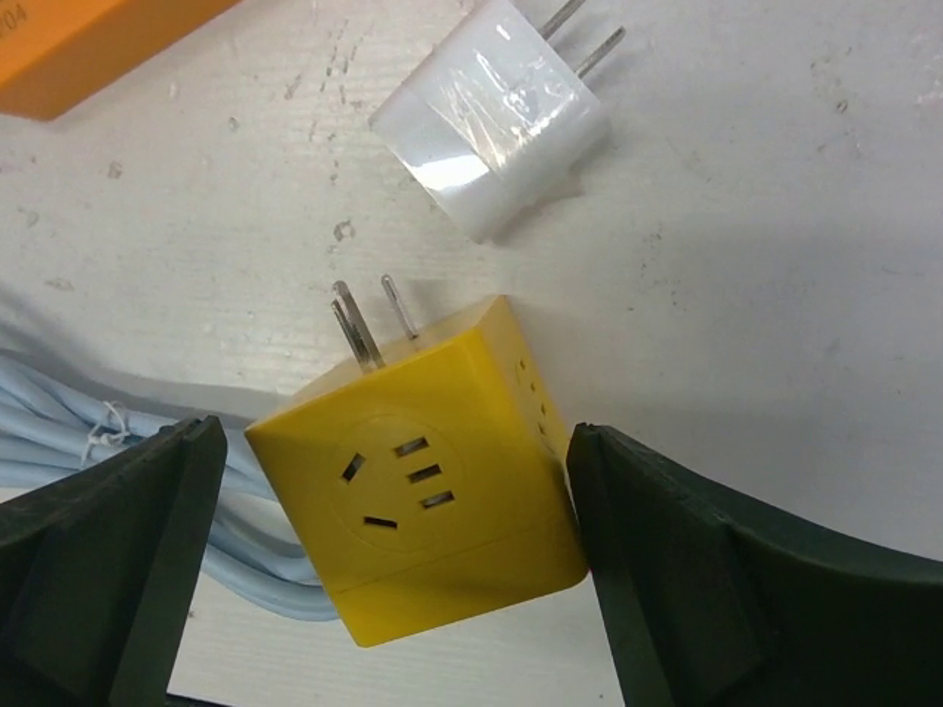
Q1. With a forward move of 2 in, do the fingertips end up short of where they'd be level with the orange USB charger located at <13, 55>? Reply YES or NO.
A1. YES

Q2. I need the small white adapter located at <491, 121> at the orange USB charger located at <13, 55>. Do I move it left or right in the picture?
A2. left

